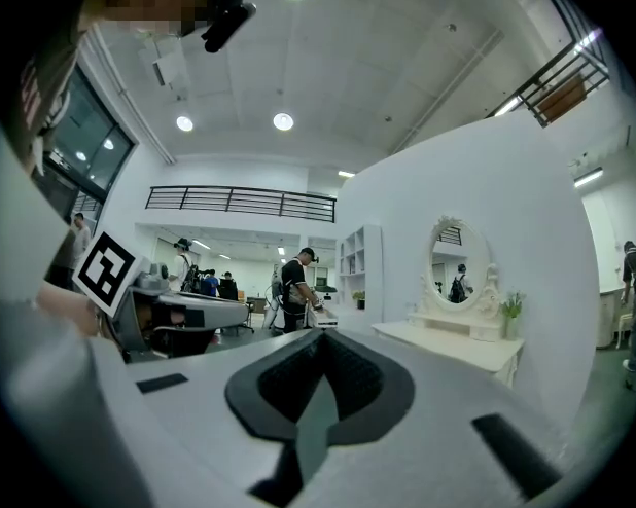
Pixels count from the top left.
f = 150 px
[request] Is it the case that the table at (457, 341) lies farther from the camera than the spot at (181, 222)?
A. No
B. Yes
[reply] A
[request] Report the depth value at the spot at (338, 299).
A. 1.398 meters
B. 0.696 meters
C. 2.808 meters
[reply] C
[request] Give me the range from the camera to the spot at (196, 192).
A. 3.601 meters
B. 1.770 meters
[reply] A
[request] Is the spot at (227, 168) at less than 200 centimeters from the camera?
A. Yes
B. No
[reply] B
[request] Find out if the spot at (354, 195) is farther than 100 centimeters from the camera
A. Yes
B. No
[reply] A
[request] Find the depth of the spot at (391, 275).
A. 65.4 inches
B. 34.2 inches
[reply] A
